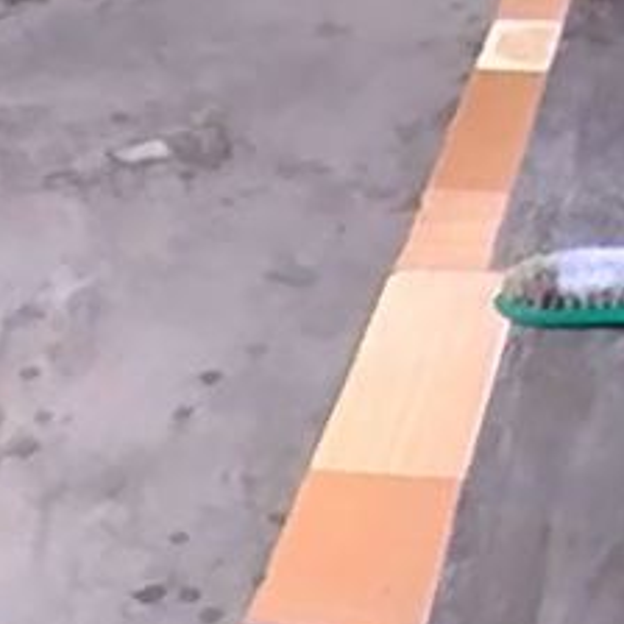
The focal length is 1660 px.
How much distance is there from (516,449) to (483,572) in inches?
4.22

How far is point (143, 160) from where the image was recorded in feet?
7.521

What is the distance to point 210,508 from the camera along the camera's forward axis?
156.3cm

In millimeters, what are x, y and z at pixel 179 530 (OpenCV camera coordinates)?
(-122, 203, 1541)

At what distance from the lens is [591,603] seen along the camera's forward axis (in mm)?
765

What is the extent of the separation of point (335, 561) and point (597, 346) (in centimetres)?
24.4

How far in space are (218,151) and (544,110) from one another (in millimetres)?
1086

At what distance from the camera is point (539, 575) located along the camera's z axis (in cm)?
77.6

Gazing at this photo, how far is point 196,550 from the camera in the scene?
151.5cm

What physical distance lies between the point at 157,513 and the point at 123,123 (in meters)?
0.954

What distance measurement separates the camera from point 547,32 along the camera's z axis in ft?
4.633

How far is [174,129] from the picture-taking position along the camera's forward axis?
2.364m

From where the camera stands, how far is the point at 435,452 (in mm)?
869

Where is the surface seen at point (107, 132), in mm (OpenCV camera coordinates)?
(-289, -254, 2408)

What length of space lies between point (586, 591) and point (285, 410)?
94.2cm

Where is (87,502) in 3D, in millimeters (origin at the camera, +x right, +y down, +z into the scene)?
(-214, 183, 1600)

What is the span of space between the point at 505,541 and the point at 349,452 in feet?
0.334

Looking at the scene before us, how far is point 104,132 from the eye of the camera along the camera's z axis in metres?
2.406
